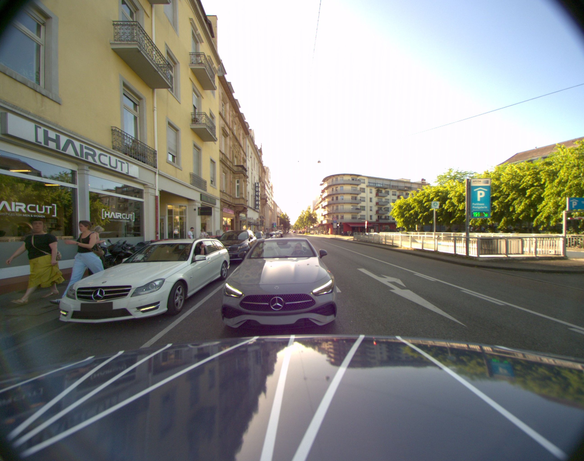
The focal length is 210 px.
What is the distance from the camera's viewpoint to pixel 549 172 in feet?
50.8

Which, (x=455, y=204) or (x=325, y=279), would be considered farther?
(x=455, y=204)

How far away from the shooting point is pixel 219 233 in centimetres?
1809

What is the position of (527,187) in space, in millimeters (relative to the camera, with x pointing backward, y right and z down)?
(-16953, 19337, -3744)

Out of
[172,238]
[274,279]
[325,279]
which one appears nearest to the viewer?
[274,279]

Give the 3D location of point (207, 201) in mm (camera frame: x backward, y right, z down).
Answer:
(-16023, -6703, -2471)

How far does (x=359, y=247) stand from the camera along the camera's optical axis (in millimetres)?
18705

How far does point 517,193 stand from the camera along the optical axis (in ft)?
57.8

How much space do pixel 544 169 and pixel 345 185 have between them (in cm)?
4504

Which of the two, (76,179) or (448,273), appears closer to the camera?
(76,179)

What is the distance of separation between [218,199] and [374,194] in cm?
5806

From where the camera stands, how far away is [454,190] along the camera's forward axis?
1040 inches

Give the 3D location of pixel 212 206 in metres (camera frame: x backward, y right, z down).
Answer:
(-17.37, -6.82, -2.25)

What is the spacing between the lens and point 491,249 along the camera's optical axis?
9598 millimetres

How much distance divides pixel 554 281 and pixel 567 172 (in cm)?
1392

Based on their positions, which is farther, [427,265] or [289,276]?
[427,265]

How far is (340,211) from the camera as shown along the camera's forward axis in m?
60.2

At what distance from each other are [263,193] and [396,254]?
3924 cm

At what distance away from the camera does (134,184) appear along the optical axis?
8930 mm

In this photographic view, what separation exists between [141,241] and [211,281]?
6.21 meters

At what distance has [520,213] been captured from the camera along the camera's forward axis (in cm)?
1783

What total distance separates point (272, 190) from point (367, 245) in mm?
54081

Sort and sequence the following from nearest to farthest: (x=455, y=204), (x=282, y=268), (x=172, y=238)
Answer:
(x=282, y=268) < (x=172, y=238) < (x=455, y=204)
